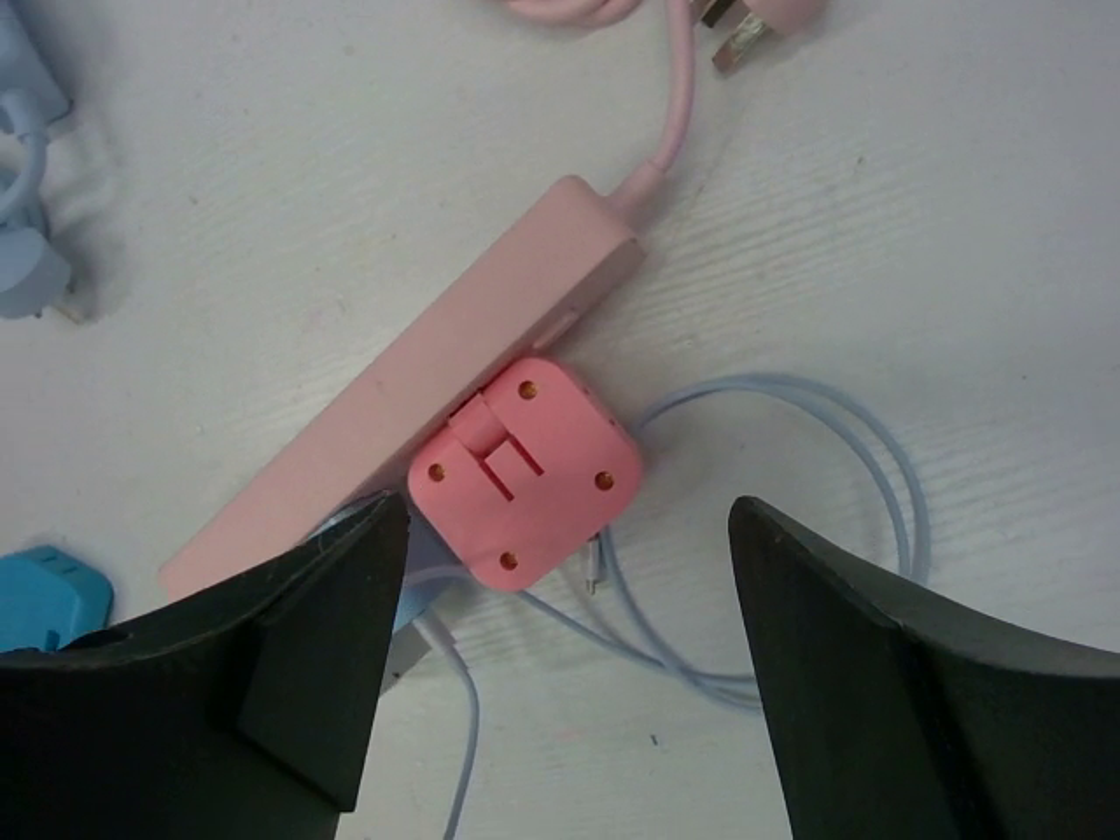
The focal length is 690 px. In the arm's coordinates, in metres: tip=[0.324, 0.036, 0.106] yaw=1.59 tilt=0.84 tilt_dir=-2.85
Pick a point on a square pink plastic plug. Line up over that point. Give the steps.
Square pink plastic plug: at (525, 464)
Where the gripper would land: (626, 476)
Gap right in the picture ≈ -0.031 m
Gap up in the picture ≈ 0.003 m
Picture right, in the arm's axes = (cos(yaw), sin(yaw)) = (cos(1.59), sin(1.59)) = (-0.019, 1.000)
Picture up, in the arm's axes = (-sin(yaw), cos(yaw)) = (-1.000, -0.019)
Move = gap right * picture right + gap up * picture up = -0.031 * (-0.019, 1.000) + 0.003 * (-1.000, -0.019) = (-0.002, -0.031) m
New position = tip + move = (0.324, 0.036) + (-0.002, -0.031) = (0.322, 0.005) m
Distance to move = sqrt((-0.002)^2 + (-0.031)^2) = 0.031 m
Already lined up (within 0.02 m)? 0.031 >= 0.02, so no
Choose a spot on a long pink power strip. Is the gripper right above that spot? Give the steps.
Long pink power strip: at (473, 324)
Where the gripper would land: (626, 476)
Gap right in the picture ≈ -0.043 m
Gap up in the picture ≈ 0.045 m
Picture right, in the arm's axes = (cos(yaw), sin(yaw)) = (cos(1.59), sin(1.59)) = (-0.019, 1.000)
Picture up, in the arm's axes = (-sin(yaw), cos(yaw)) = (-1.000, -0.019)
Move = gap right * picture right + gap up * picture up = -0.043 * (-0.019, 1.000) + 0.045 * (-1.000, -0.019) = (-0.044, -0.044) m
New position = tip + move = (0.324, 0.036) + (-0.044, -0.044) = (0.280, -0.008) m
Distance to move = sqrt((-0.044)^2 + (-0.044)^2) = 0.062 m
Lined up (within 0.02 m)? 0.062 >= 0.02, so no
